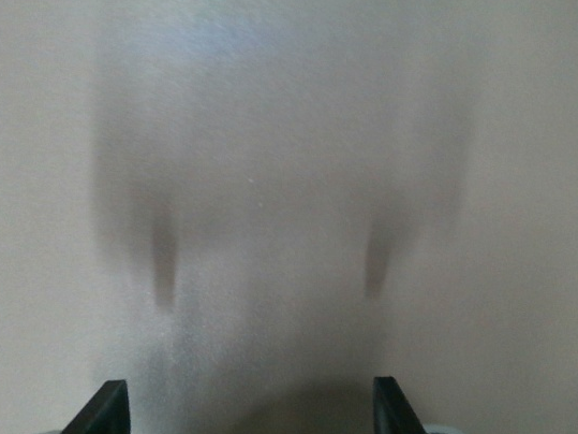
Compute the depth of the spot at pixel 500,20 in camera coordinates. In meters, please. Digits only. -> 0.166
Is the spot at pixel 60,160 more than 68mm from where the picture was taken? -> yes
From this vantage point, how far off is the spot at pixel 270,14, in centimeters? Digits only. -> 15.9
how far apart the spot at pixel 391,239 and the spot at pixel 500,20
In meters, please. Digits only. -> 0.096
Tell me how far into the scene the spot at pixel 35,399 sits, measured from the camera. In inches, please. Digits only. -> 7.3
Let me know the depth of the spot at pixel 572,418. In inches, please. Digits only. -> 8.4
